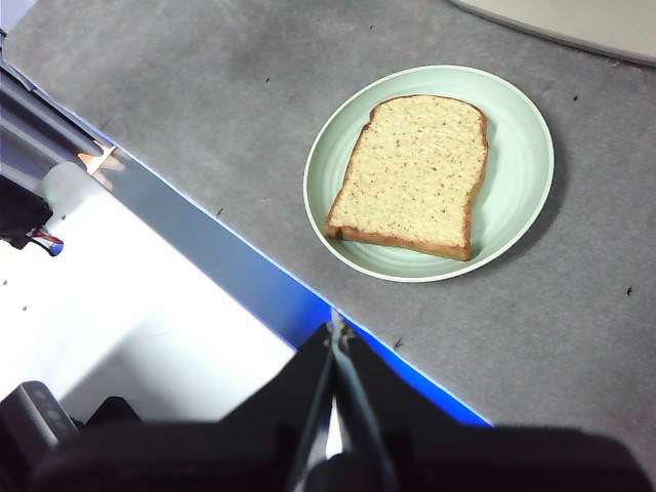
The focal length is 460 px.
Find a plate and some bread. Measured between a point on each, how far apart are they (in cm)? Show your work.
Plate: at (508, 202), depth ≈ 36.1 cm
Bread: at (415, 171), depth ≈ 37.5 cm
Gap across the image ≈ 7.5 cm
Depth gap = 37.5 - 36.1 = 1.4 cm
Straight-line distance = √(gap across the image² + depth gap²) = √(7.5² + 1.4²) = 7.6 cm
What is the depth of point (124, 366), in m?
0.41
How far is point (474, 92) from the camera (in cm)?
39.3
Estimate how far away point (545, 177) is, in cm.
33.8
